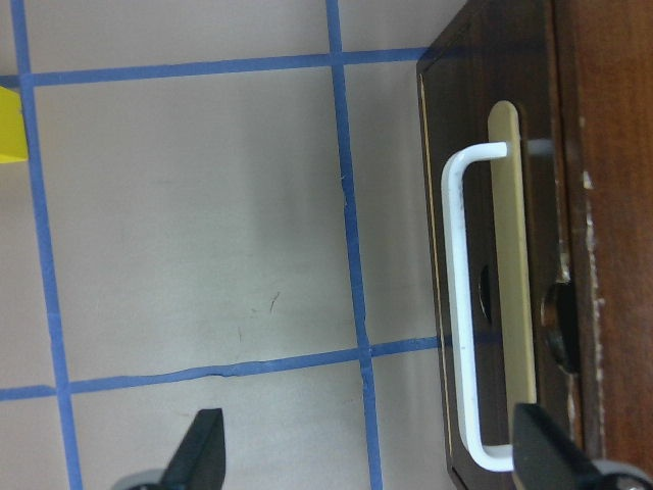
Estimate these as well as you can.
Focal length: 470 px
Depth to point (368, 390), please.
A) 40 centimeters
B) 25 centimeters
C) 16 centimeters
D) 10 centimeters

A

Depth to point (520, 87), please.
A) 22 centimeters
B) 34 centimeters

A

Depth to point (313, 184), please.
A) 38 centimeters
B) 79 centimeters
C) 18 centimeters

A

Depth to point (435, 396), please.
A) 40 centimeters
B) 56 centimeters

A

